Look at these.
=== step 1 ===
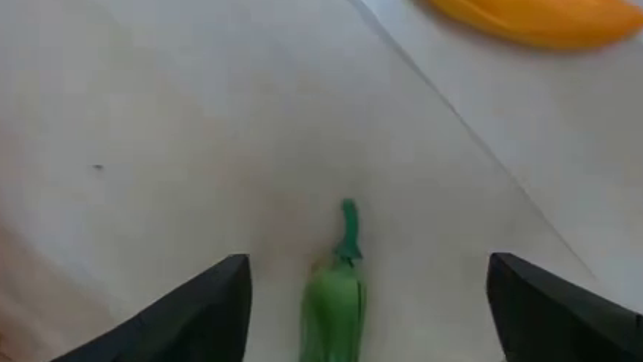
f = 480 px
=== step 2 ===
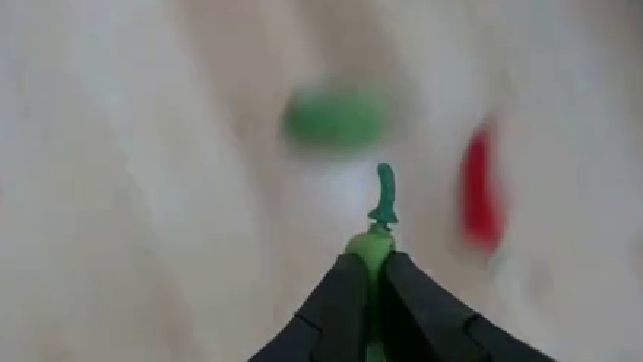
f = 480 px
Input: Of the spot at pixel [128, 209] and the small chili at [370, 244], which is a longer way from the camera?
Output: the spot at pixel [128, 209]
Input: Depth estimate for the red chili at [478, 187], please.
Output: 20 centimeters
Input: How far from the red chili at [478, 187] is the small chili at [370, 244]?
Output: 11 centimeters
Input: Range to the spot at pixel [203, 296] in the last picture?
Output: 18 centimeters
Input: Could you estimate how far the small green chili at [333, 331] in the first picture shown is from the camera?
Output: 11 centimeters
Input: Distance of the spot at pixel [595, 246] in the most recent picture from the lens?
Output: 21 centimeters
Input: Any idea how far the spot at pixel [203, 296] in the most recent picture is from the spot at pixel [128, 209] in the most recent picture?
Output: 4 centimeters
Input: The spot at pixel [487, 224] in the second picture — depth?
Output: 20 centimeters
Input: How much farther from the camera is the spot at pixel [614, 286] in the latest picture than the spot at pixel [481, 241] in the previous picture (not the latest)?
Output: 9 centimeters
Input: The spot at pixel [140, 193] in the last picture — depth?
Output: 19 centimeters
